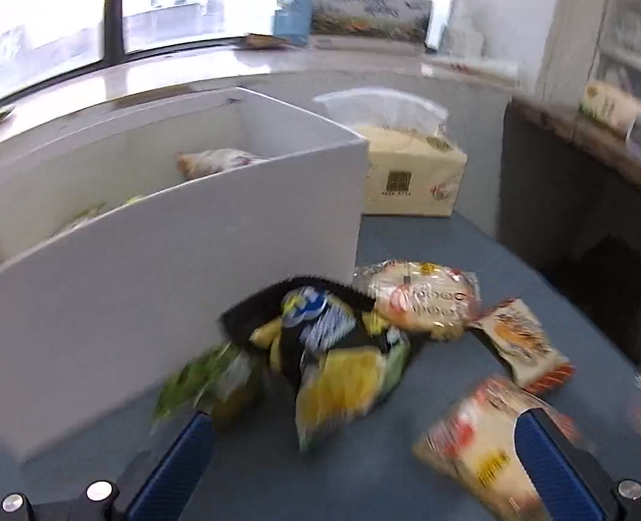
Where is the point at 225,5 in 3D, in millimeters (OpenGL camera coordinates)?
(-263, 658, -750)

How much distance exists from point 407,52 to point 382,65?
33.9cm

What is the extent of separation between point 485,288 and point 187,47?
33.83 inches

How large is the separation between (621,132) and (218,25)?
93.4 cm

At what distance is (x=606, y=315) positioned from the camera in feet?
3.236

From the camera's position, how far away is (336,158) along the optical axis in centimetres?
21.1

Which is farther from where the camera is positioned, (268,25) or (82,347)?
(268,25)

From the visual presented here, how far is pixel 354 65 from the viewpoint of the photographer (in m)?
0.468

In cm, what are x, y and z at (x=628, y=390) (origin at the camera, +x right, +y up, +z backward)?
(24.8, -9.9, -20.4)

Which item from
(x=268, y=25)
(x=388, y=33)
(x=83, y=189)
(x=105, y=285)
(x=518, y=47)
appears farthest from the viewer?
(x=268, y=25)

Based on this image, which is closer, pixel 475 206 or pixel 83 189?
pixel 83 189

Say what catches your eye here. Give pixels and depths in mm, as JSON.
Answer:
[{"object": "small green packet", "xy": [201, 381], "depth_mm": 177}]

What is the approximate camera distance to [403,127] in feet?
1.158

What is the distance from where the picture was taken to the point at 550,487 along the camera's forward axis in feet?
0.224

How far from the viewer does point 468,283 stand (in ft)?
0.871

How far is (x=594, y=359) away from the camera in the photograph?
0.761 ft

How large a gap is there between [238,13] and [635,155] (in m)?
0.924

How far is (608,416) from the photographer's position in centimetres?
18.8
